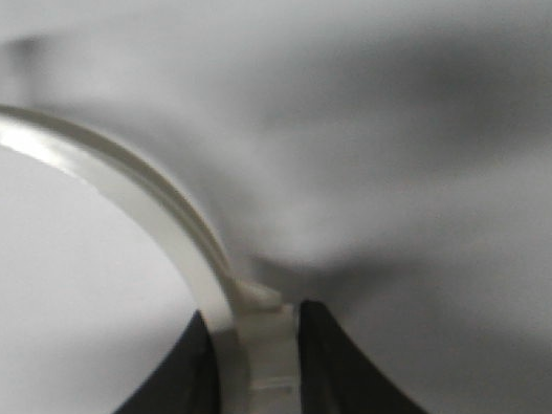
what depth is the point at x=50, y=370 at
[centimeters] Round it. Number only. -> 14
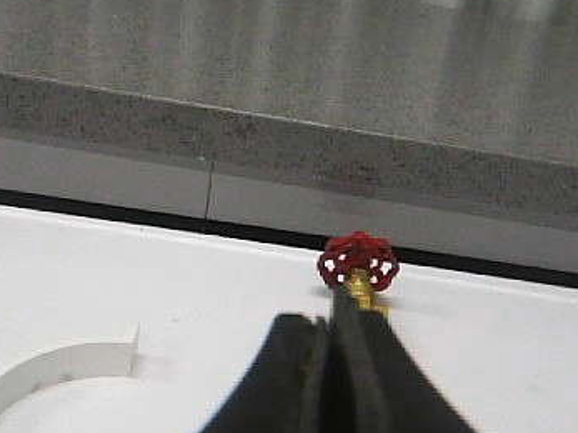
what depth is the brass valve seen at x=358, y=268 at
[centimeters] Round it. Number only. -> 52
